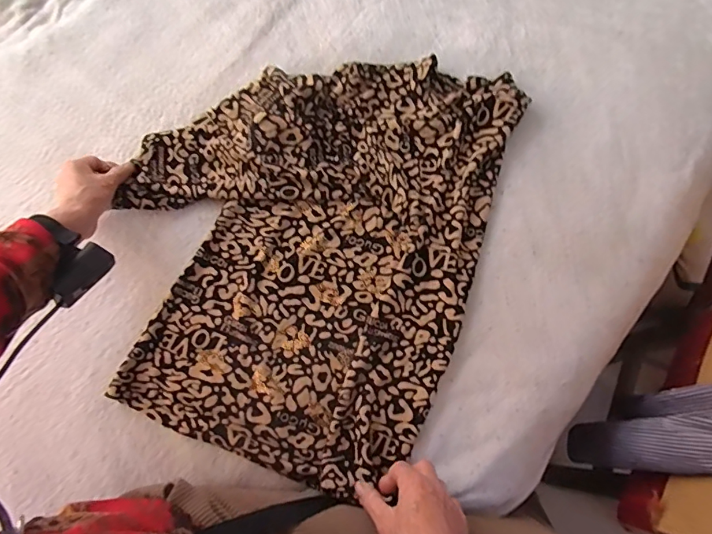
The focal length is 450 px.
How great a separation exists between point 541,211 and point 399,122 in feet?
0.709

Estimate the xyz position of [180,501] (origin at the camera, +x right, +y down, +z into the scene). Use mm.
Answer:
(-159, 212, 395)

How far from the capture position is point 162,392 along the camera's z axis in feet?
1.677

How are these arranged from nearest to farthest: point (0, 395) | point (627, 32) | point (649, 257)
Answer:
point (0, 395) → point (649, 257) → point (627, 32)

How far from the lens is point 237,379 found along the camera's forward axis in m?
0.520

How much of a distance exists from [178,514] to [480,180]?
0.497 m

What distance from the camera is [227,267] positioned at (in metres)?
0.557

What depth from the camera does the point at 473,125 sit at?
1.978 feet

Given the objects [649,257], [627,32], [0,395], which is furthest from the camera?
[627,32]

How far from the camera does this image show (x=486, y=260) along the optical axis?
1.850ft

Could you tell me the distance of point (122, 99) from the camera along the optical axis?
627 millimetres

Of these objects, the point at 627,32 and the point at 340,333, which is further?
the point at 627,32

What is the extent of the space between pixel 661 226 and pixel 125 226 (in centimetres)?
69.0

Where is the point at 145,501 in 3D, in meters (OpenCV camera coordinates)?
(-0.188, 0.210, 0.388)

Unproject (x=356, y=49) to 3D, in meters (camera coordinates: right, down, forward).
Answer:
(-0.001, -0.315, 0.653)

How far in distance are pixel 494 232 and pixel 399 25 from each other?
345 mm

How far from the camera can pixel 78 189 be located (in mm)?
477

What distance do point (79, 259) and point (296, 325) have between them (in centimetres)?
24.8

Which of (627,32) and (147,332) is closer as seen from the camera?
(147,332)

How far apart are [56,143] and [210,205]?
253 millimetres

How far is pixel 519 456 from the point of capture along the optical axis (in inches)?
20.51

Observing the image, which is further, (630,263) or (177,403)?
(630,263)

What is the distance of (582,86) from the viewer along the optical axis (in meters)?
0.640
